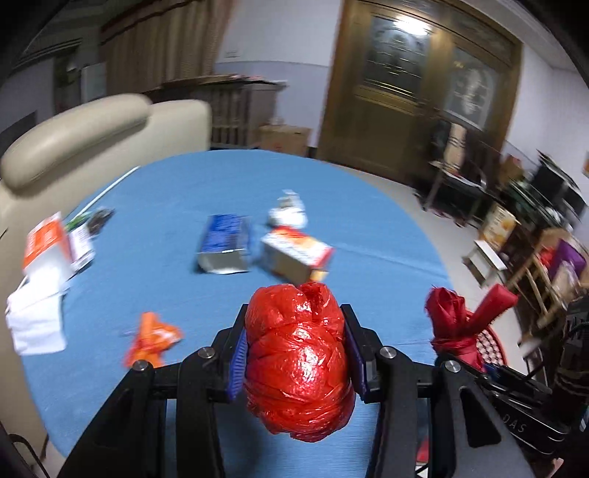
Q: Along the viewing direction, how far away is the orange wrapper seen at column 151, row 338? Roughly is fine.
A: 19 cm.
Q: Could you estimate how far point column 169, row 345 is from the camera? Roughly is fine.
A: 20 cm.
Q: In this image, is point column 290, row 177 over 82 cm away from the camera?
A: No.
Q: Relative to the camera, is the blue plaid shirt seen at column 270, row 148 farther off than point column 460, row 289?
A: Not found.
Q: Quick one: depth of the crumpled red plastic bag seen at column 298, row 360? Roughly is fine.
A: 8 cm.
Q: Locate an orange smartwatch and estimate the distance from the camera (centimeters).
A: Not in the image.
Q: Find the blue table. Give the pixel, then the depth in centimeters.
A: column 368, row 206, 50 cm
